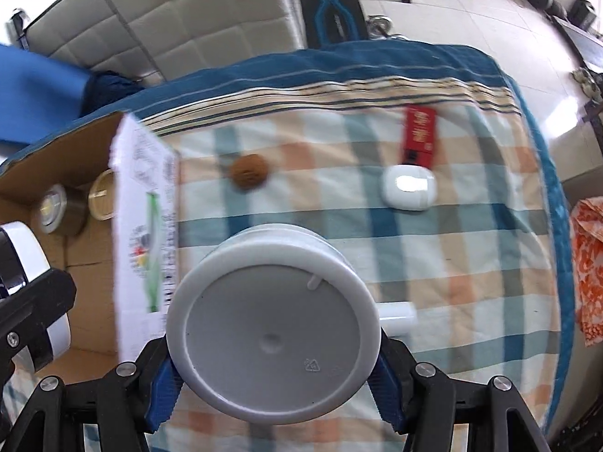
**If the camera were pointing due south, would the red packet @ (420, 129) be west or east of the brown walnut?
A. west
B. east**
A. west

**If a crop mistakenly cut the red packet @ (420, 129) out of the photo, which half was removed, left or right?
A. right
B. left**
A. right

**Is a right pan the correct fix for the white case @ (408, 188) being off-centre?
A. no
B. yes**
B. yes

